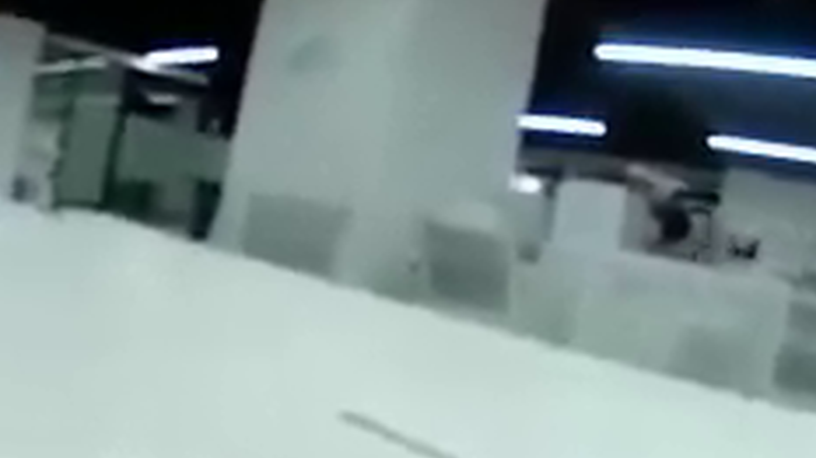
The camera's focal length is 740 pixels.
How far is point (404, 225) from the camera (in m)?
3.227
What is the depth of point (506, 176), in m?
3.690
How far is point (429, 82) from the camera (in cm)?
325.4
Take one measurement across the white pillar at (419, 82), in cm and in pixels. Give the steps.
Actual size ≈ 137.6 cm
Edges: (255, 49), (522, 104)
Size in the image = √((522 - 255)² + (104 - 49)²) = 273 px
